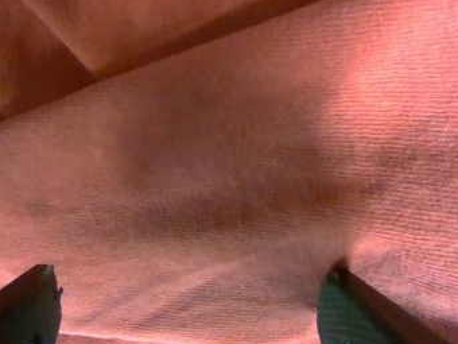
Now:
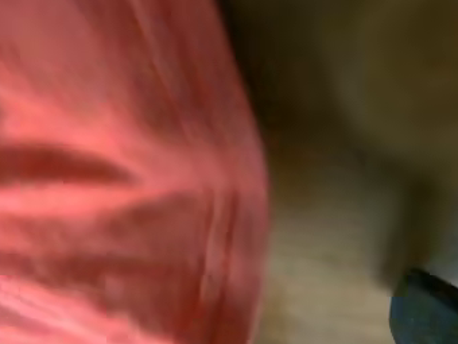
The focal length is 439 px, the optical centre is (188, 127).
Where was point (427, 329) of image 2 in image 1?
on the gripper
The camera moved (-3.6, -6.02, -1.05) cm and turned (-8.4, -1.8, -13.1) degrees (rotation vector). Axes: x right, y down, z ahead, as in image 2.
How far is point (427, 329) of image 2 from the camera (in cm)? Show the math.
In image 1: it moves with the camera, so can't triangulate
Estimated depth ~ 8.2 cm
